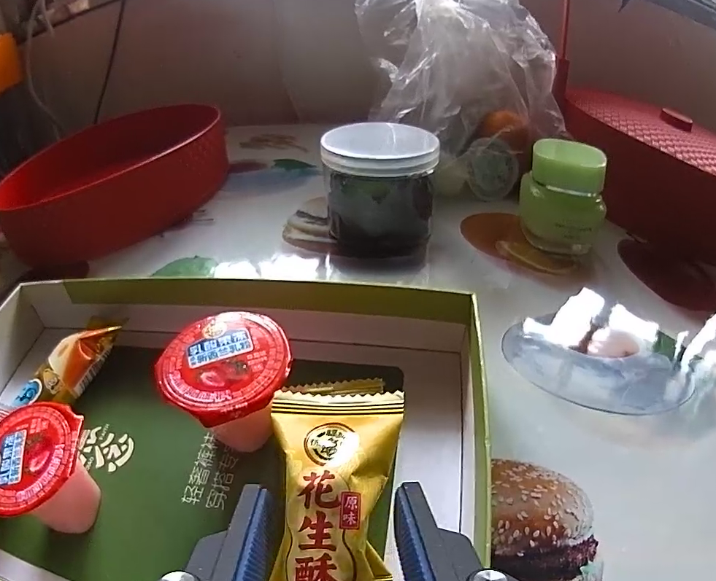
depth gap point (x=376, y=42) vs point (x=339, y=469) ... 0.25 m
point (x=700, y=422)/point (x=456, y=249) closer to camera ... point (x=700, y=422)
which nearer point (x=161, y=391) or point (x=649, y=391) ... point (x=161, y=391)
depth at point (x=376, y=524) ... 0.13 m
